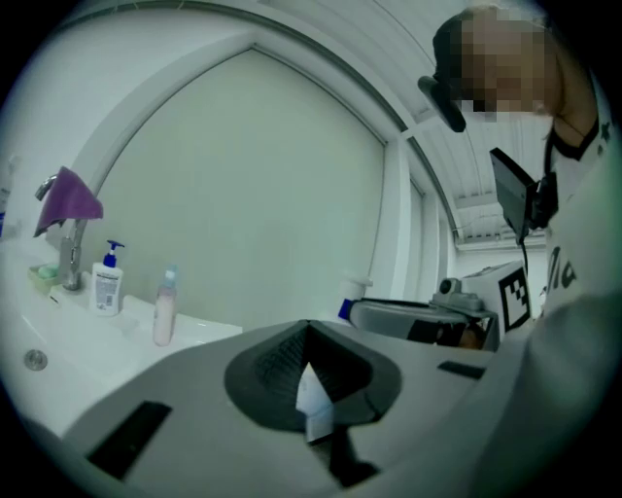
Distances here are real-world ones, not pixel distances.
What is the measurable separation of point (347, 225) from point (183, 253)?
33.49 inches

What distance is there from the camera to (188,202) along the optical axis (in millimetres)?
452

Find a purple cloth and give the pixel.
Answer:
(68,199)

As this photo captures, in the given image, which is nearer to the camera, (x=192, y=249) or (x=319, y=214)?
(x=192, y=249)

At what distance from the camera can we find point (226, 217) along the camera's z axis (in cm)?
53.5

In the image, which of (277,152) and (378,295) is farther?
(378,295)

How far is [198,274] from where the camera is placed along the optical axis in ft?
1.547

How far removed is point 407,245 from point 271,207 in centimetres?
98.7

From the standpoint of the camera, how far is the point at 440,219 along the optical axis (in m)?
2.085

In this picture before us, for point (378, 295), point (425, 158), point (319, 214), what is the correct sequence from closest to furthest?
1. point (319, 214)
2. point (378, 295)
3. point (425, 158)

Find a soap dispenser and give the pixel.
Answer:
(108, 283)

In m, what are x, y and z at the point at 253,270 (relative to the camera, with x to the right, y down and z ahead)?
(-0.238, 0.088, 0.589)

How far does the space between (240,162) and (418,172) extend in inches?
77.82

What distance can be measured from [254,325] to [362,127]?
1.721 m

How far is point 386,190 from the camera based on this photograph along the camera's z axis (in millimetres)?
1106

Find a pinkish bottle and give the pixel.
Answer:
(166, 310)

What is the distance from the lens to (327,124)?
0.856 m

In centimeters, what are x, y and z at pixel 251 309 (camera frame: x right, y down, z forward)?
(-25.0, 25.6, 57.5)

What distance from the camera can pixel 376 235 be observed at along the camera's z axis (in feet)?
3.444

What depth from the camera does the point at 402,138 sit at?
1193mm
